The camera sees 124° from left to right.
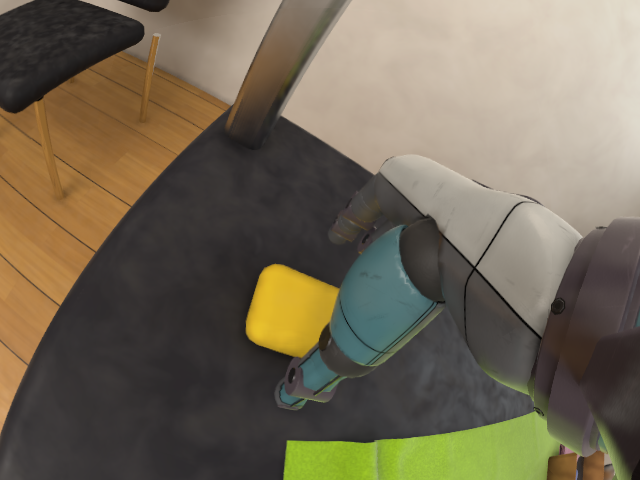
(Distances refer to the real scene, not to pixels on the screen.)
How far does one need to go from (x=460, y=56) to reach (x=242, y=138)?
129.3 cm

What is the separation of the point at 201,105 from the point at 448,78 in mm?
1318

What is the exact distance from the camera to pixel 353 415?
225 mm

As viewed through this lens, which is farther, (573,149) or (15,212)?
(573,149)

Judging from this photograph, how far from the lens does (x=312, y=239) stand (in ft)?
0.987

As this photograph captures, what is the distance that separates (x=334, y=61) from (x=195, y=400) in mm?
1482

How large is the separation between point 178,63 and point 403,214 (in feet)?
6.166

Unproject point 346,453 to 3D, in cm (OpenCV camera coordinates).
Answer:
(2.2, 17.5, 19.8)

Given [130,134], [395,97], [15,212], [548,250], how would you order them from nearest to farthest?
[548,250] < [15,212] < [130,134] < [395,97]

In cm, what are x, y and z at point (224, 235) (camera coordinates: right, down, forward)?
(-8.4, -0.4, 25.2)

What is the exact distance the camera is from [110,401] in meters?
0.142

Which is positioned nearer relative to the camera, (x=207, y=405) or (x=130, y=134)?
(x=207, y=405)

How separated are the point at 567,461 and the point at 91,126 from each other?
1.945 meters

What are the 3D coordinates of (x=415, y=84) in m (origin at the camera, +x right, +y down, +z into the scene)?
(0.465, -0.757, 1.253)

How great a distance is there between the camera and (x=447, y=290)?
8.3 centimetres

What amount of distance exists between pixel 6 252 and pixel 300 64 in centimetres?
120.1

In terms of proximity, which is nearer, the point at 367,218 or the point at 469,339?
the point at 469,339

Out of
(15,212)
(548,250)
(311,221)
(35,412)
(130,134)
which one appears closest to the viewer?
(548,250)

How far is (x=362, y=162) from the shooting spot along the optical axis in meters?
1.682

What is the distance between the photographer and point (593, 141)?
3.558ft

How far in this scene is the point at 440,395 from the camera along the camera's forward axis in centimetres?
28.1

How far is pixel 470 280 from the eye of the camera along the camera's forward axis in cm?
7.2

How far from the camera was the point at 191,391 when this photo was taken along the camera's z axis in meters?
0.176
